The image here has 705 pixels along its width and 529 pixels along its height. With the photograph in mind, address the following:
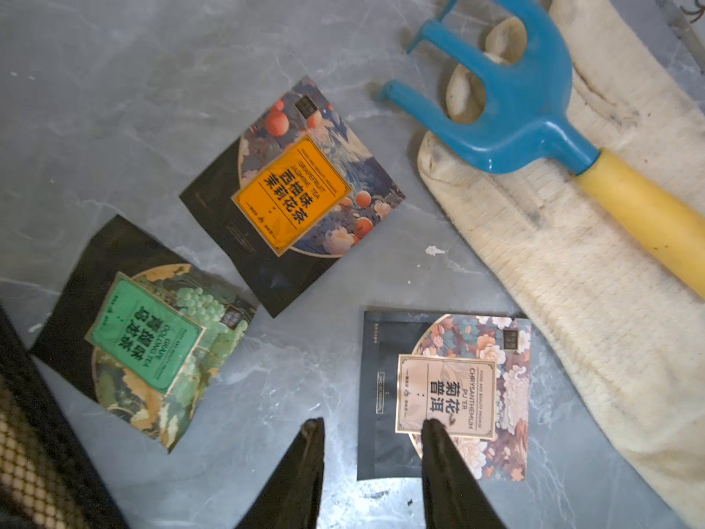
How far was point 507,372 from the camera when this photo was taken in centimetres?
15.4

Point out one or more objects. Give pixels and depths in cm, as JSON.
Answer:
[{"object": "cream cloth", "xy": [600, 298], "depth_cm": 15.2}, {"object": "yellow handle", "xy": [676, 233], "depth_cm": 13.0}, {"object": "green sachet", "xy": [146, 333], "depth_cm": 15.6}]

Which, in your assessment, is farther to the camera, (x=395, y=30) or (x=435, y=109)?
(x=395, y=30)

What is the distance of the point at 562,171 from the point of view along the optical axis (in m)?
0.150

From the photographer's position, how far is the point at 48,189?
0.545 feet

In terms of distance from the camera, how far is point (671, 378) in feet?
0.490

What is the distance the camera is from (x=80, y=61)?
169 mm

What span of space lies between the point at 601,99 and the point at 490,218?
8.6cm

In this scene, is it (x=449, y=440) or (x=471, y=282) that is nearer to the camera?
(x=449, y=440)

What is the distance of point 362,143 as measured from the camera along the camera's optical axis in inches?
6.39

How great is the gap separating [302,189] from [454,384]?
126 millimetres

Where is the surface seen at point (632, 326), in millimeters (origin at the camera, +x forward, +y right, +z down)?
(151, 151, 31)

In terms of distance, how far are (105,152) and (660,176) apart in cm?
29.7

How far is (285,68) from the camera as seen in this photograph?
0.166 meters

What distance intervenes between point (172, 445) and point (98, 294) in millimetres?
81

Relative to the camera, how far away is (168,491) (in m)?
0.157

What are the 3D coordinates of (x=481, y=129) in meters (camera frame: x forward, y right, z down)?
(0.137, 0.061, -0.059)
